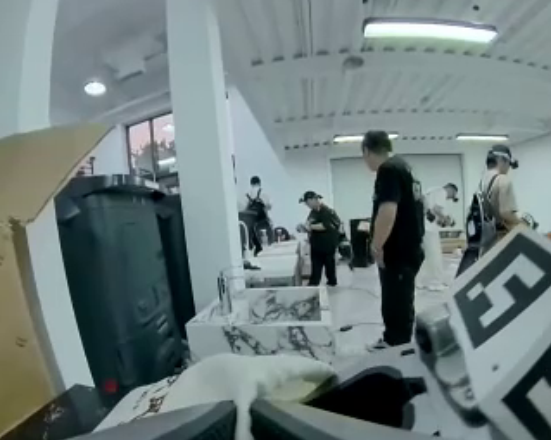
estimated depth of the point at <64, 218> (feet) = 2.2
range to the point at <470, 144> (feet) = 17.1
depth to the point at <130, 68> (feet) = 16.1
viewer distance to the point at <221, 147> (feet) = 4.2
